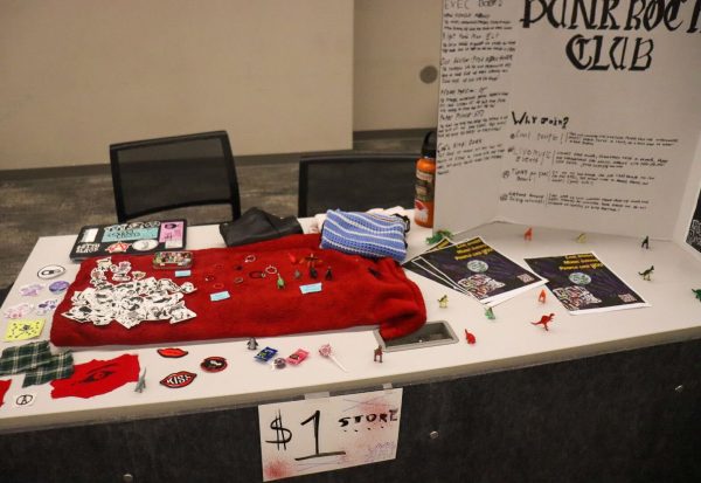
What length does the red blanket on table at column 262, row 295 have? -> 0.78 m.
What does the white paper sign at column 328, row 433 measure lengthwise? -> 0.28 m.
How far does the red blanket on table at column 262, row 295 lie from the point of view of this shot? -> 1.91 m.
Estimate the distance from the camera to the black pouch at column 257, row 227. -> 2.18 m.
